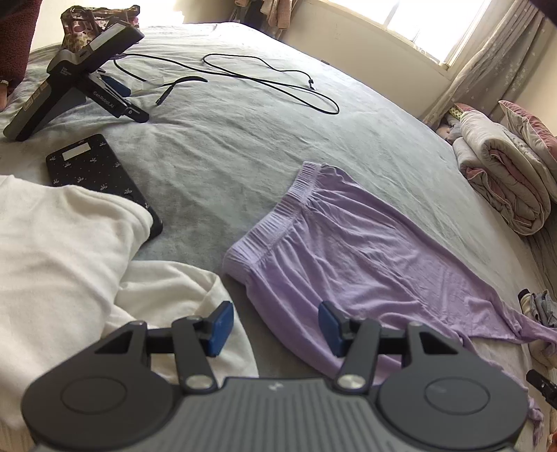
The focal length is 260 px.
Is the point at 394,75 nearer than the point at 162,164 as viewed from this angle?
No

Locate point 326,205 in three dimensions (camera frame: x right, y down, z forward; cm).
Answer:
(5.8, -4.5, 28.7)

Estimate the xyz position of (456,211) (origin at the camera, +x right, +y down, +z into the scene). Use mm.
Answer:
(440, -83, 516)

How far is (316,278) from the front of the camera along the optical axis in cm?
22.6

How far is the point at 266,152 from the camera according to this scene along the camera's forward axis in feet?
1.106

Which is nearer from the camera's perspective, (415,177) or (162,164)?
(162,164)

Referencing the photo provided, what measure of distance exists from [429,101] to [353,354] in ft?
8.451

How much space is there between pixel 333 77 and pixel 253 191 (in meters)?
0.978

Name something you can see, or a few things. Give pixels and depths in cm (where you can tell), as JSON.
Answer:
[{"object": "white blanket", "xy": [62, 250], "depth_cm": 10.6}, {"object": "dark patterned flat case", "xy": [93, 173], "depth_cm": 20.0}, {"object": "black cable", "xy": [278, 83]}]

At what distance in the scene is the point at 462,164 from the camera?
32.72 inches

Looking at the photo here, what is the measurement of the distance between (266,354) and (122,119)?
33.1 cm

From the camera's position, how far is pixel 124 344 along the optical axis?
8.0 centimetres

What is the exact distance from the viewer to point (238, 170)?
0.290m

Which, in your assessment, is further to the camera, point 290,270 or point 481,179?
point 481,179

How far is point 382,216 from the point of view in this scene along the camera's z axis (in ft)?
1.094

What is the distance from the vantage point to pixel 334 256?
254mm

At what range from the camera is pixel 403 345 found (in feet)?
0.266

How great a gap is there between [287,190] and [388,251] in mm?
143
